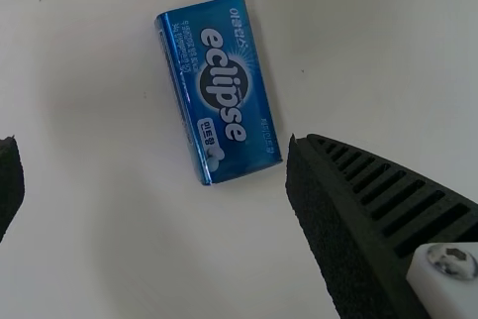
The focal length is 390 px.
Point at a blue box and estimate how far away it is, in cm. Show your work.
Position in the image: (207, 41)
Opposite edges: (198, 4), (239, 175)
Size in the image = sqrt((239 - 198)^2 + (175 - 4)^2) = 176 px
Actual size: about 7.6 cm
Distance = focal length * actual size / size in the image = 390 * 7.6 / 176 = 16.8 cm
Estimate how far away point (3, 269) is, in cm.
17.5
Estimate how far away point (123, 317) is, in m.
0.188
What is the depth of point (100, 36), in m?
0.175
